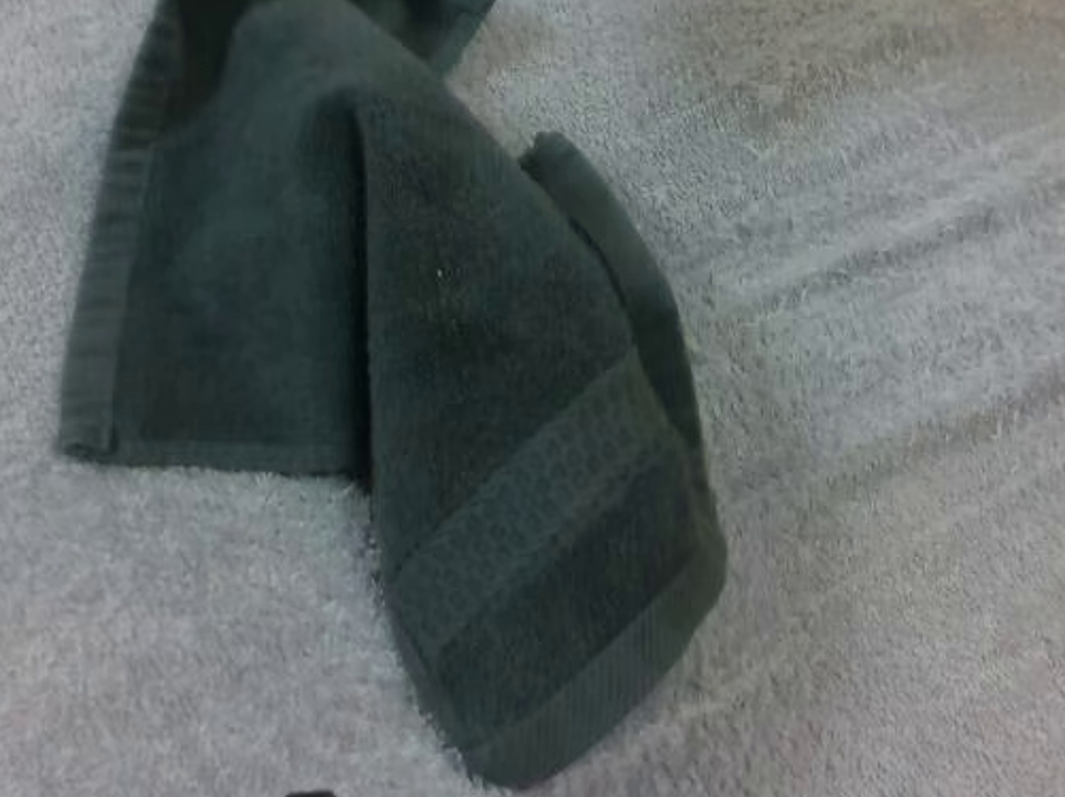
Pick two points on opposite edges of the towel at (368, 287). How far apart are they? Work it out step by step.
Actual span ≈ 23.2 cm
Endpoints: (126, 96), (723, 568)
Span in pixels = √((723 − 126)² + (568 − 96)²) = 761 px
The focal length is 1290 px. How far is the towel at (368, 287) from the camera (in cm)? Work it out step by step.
Distance = focal length × actual span ÷ span in pixels = 1290 × 23.2 ÷ 761 = 39.3 cm
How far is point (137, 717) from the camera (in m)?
0.339
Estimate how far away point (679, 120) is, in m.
0.486
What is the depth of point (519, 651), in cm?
34.8
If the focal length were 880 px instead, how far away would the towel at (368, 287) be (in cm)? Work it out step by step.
Distance = focal length × actual span ÷ span in pixels = 880 × 23.2 ÷ 761 = 26.8 cm
